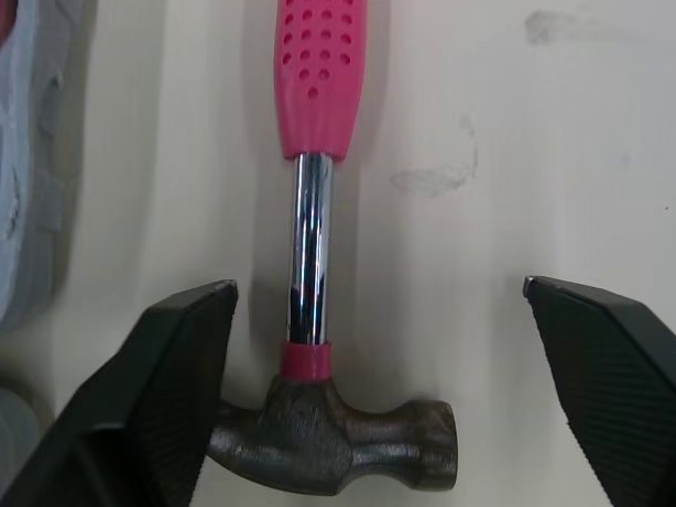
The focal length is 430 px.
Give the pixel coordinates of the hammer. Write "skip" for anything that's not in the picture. (313, 245)
